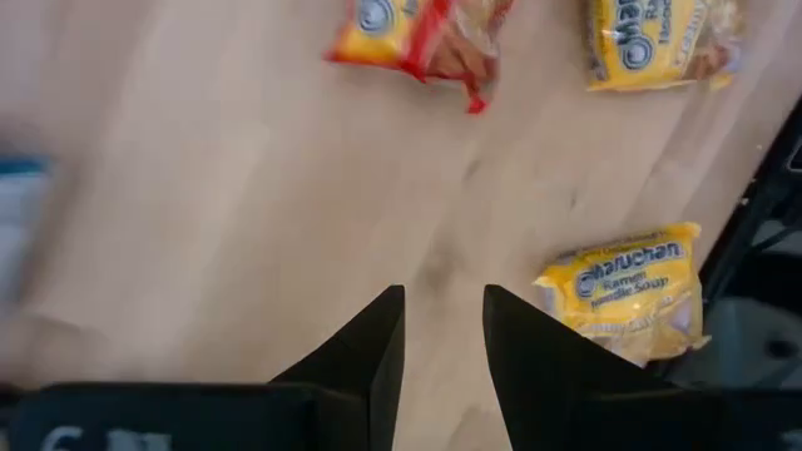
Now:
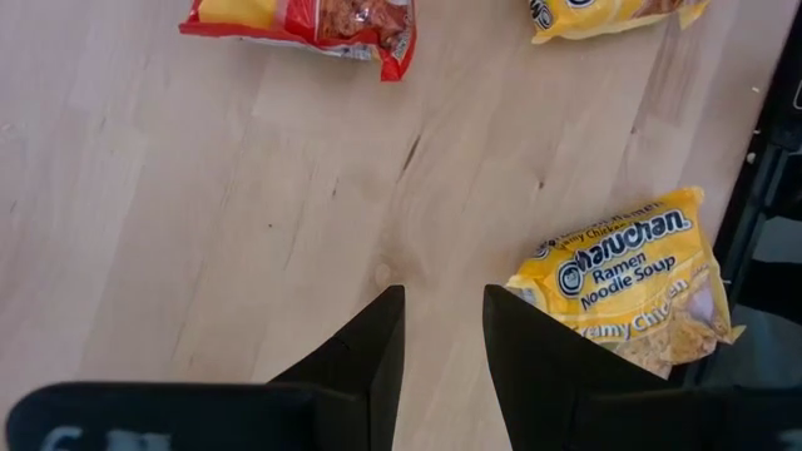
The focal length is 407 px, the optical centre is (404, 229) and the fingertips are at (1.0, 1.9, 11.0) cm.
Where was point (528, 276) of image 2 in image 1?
[552, 278]
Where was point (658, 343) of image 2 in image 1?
[643, 342]
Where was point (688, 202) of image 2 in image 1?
[686, 235]
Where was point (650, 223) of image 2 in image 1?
[654, 249]
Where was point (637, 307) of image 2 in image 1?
[632, 313]
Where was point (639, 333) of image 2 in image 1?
[630, 333]
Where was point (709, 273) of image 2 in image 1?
[692, 294]
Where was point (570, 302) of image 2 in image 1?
[582, 302]
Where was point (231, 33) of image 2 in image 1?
[357, 64]
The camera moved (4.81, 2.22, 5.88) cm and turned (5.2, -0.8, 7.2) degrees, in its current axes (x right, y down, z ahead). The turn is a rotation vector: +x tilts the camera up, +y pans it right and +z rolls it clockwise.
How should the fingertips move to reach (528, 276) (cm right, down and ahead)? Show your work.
Same point in image 1: (552, 278)
Lens distortion: small
Without the rotation = (552, 278) rotated by (-5.2, 0.8, -7.2) degrees = (568, 296)
Disparity in x = 568 - 528 = 40 px
Pixels from centre = 568 - 404 = 164 px
Depth = (focal length × move right - pixels from centre × move ahead) / disparity = (407 × 4.81 - 164 × 5.88) / 40 = (1957.67 - 964.32) / 40 = 993.35 / 40 = 24.8 cm
Right of the camera = (x - centre x) × depth / focal length = (528 - 404) × 24.8 / 407 = 7.6 cm
Down from the camera = (y - centre y) × depth / focal length = (276 - 229) × 24.8 / 407 = 2.9 cm
Offset = (right, down, depth) - fingertips = (7.6, 2.9, 24.8) - (1.0, 1.9, 11.0) = (6.6, 1.0, 13.8) cm
Between the fingers? no
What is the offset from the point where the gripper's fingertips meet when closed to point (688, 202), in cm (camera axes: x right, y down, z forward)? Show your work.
Same point in image 1: (686, 235)
Lens distortion: small
Without the rotation = (686, 235) rotated by (-5.2, 0.8, -7.2) degrees = (696, 236)
Disparity in y = 236 - 202 = 34 px
Pixels from centre = 236 - 229 = 7 px
Depth = (focal length × move down - pixels from centre × move ahead) / disparity = (407 × 2.22 - 7 × 5.88) / 34 = (903.54 - 41.16) / 34 = 862.38 / 34 = 25.4 cm
Right of the camera ≈ 18.0 cm
Down from the camera ≈ -1.7 cm
Offset = (right, down, depth) - fingertips = (18.0, -1.7, 25.4) - (1.0, 1.9, 11.0) = (17.0, -3.6, 14.4) cm
Between the fingers? no
